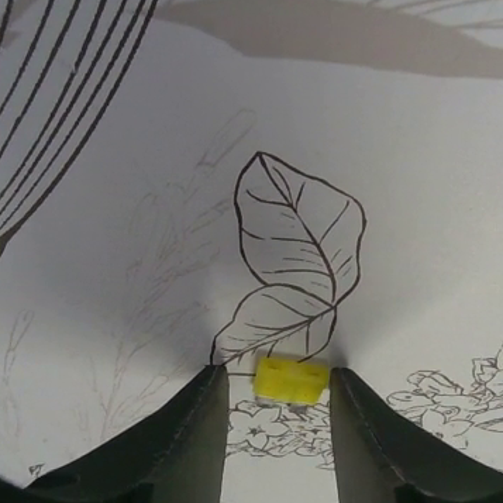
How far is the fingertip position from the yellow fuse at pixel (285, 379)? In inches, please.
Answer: 0.3 inches
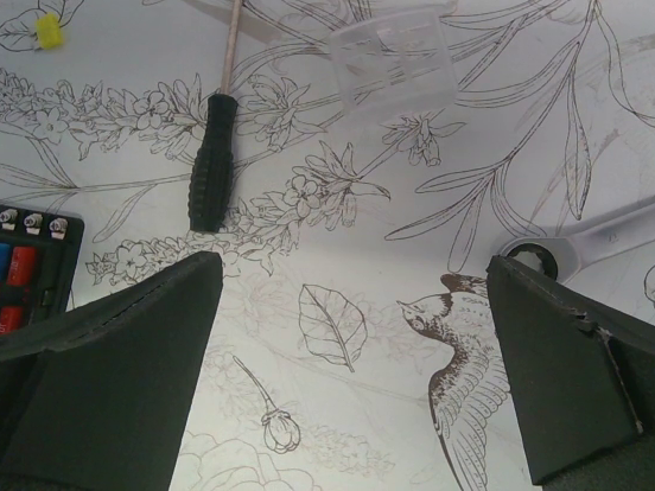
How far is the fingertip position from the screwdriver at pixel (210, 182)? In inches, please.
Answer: 4.7 inches
